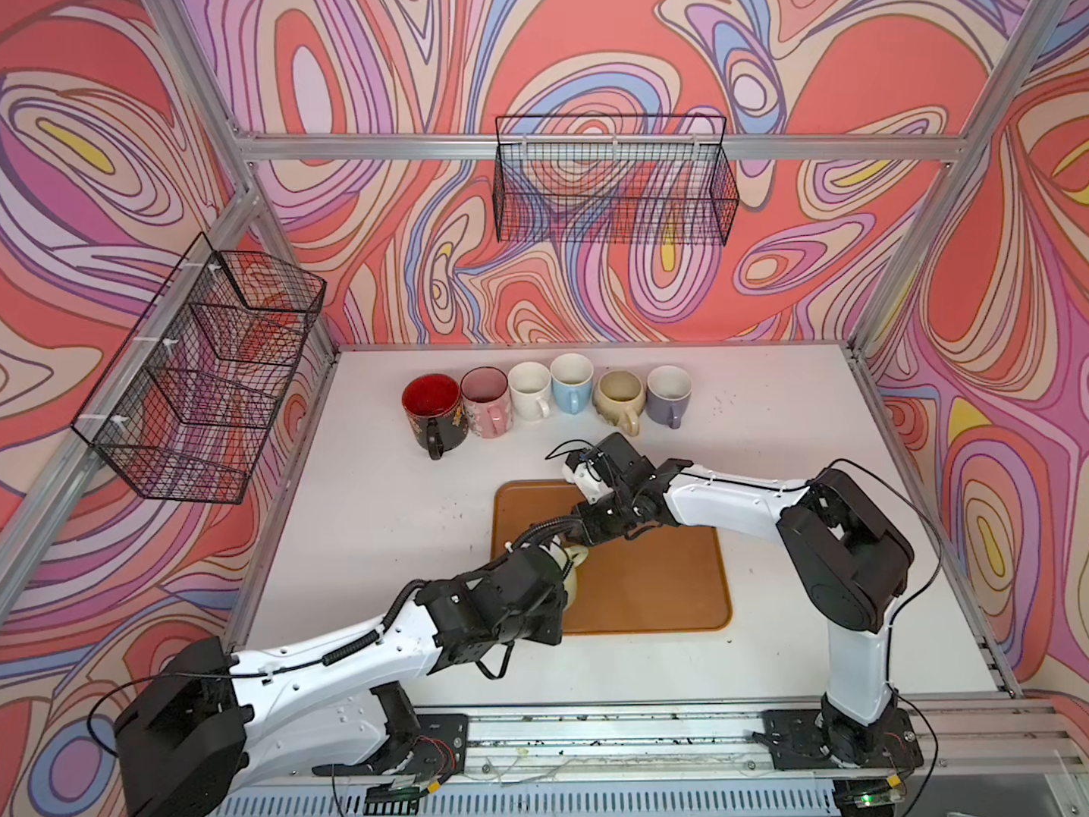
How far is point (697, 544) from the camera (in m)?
0.931
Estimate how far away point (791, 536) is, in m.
0.518
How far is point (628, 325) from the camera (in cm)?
124.0
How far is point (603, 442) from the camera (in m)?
0.762
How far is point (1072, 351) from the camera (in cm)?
73.7
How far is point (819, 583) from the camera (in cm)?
52.5
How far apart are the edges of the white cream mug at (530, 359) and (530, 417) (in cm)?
10.9
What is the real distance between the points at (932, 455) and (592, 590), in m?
0.680
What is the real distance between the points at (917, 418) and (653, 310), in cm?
56.1
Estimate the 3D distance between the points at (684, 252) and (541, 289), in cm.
30.1
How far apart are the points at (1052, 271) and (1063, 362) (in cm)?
12.7
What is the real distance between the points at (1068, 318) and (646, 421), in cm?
64.5
